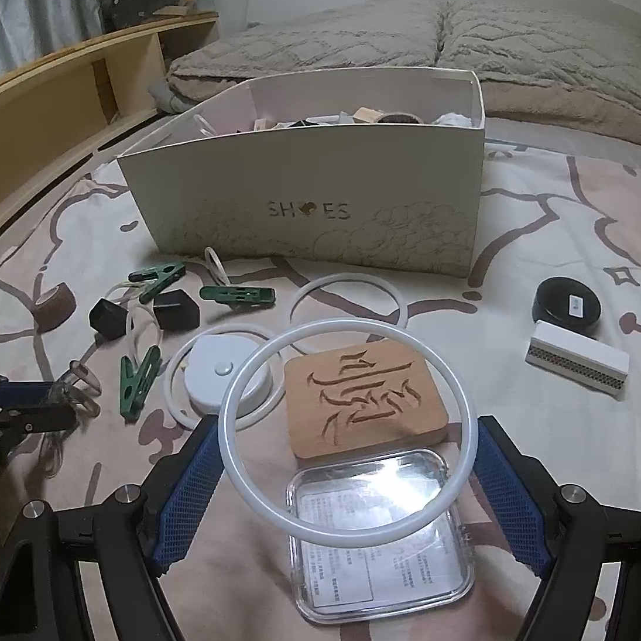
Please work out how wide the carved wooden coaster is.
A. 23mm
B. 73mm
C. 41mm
B
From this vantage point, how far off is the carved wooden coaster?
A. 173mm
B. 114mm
A
